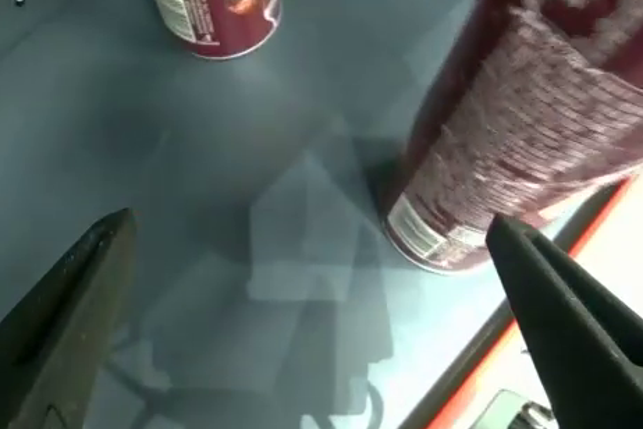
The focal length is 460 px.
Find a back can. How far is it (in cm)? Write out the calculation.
Position in the image: (220, 17)
Edges: (166, 27), (277, 27)
Apparent span = 277 - 166 = 111 px
True span: about 5.9 cm
Depth = focal length * true span / apparent span = 460 * 5.9 / 111 = 24.5 cm
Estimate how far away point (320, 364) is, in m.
0.207
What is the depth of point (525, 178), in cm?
12.3
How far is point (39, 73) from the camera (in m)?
0.251
